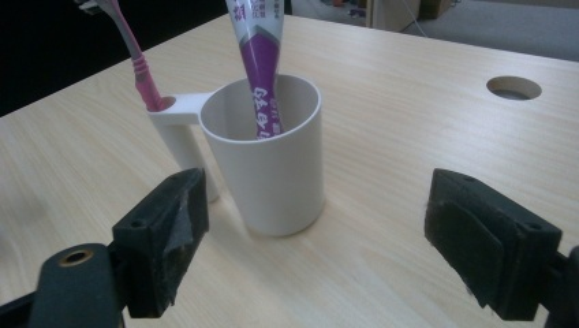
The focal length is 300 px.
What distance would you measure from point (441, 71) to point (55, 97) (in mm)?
552

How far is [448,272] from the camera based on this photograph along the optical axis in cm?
19.2

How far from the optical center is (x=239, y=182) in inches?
7.39

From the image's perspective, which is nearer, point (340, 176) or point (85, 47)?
point (340, 176)

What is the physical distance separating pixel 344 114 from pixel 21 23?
52.8 centimetres

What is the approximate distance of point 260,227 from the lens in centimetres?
22.4

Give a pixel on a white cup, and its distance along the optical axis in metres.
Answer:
(269, 156), 0.165 metres

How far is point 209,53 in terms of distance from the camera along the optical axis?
1.603 feet

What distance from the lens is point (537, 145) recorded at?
0.853 ft

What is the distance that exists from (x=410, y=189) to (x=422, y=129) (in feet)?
0.27

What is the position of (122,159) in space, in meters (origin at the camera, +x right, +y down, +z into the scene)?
(-0.183, -0.005, 0.324)

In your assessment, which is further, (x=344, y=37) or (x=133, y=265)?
(x=344, y=37)

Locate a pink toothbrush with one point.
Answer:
[138,58]

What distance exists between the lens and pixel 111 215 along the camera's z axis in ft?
0.88

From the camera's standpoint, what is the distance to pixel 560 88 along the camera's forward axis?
31.2cm

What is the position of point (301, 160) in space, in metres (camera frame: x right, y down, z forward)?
(0.007, -0.002, 0.177)

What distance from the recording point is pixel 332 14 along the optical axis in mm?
2424

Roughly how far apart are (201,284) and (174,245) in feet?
0.51
